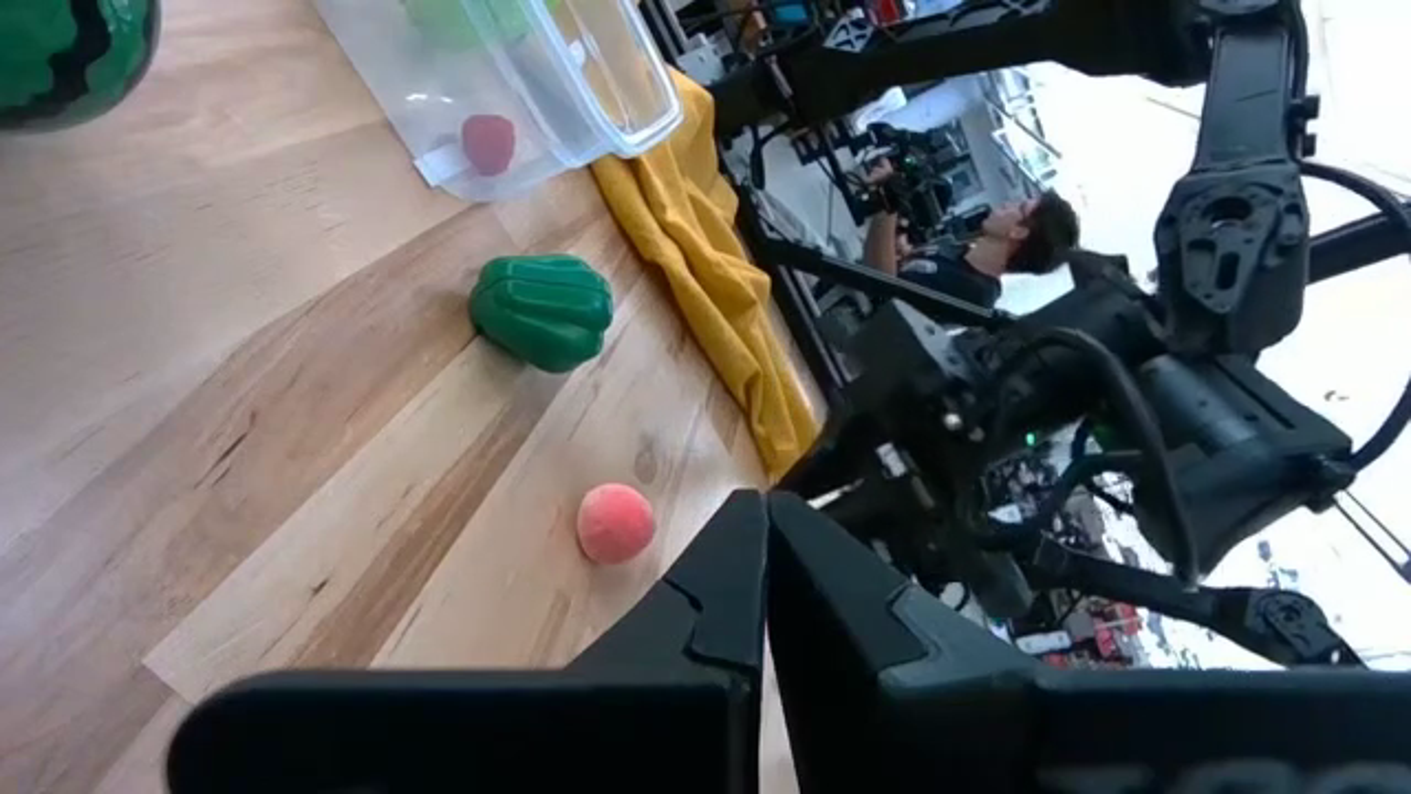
<question>In this wrist-camera image, is the yellow cloth at x=669, y=195 closer to the camera than the red ball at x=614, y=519 or farther from it?
Options: farther | closer</question>
<answer>farther</answer>
<question>Does the red ball come in wider than 2 centimeters?
Options: Yes | No</question>
<answer>Yes</answer>
<question>The red ball stays where it is. Does the yellow cloth at x=669, y=195 need to move up or down in the image to get there?
Options: up | down</question>
<answer>down</answer>
